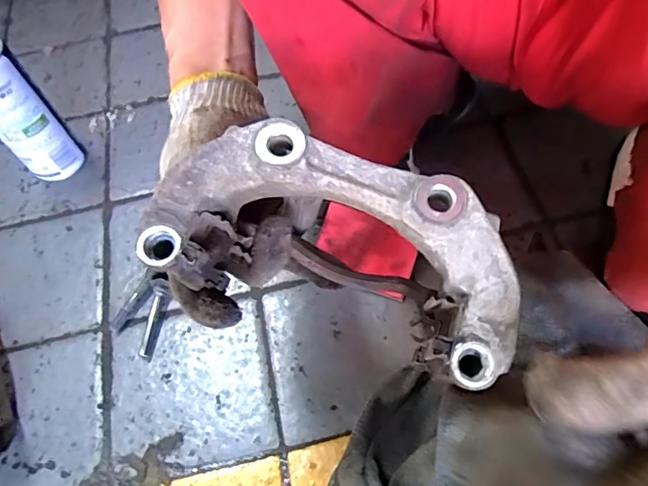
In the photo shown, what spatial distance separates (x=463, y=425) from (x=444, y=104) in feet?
1.05

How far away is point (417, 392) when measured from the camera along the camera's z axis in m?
0.43

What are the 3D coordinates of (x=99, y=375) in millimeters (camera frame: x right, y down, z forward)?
(-215, 127, 490)

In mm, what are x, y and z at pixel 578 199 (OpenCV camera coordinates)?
(278, -48, 538)

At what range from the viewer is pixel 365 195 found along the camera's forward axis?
240 millimetres

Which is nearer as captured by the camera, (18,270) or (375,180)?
(375,180)

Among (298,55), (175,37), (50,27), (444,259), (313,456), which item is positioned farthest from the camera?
(50,27)

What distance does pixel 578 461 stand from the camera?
8.06 inches

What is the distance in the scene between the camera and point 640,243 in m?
0.35

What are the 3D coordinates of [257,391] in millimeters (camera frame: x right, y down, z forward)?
(-60, 135, 460)

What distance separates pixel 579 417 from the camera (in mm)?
193

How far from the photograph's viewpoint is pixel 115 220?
57.6 centimetres

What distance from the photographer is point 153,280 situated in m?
0.52

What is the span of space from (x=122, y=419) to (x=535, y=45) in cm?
48.4

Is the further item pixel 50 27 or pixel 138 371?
pixel 50 27

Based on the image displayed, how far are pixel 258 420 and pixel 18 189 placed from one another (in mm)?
411

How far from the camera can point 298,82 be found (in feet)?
1.16

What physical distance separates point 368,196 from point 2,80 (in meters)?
0.44

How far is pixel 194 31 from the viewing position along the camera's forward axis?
365 millimetres

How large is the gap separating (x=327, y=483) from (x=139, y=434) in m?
0.17

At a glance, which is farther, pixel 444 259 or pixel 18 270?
pixel 18 270

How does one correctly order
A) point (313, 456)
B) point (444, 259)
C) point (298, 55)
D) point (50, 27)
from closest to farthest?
point (444, 259) → point (298, 55) → point (313, 456) → point (50, 27)

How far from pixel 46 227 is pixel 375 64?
42.5 cm
